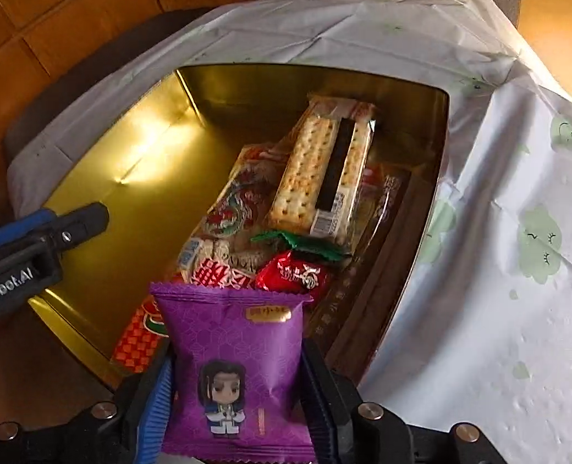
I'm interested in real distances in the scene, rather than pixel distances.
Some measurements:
1. how far away is pixel (513, 320) from pixel (213, 179)
Reply in plain English.
Pixel (513, 320) lies at a distance from pixel (213, 179) of about 25.4 centimetres.
2. Is the gap between the camera and pixel (252, 249) smaller than 10 centimetres?
no
3. Is pixel (355, 288) less than 8.5 centimetres out from the lens?
no
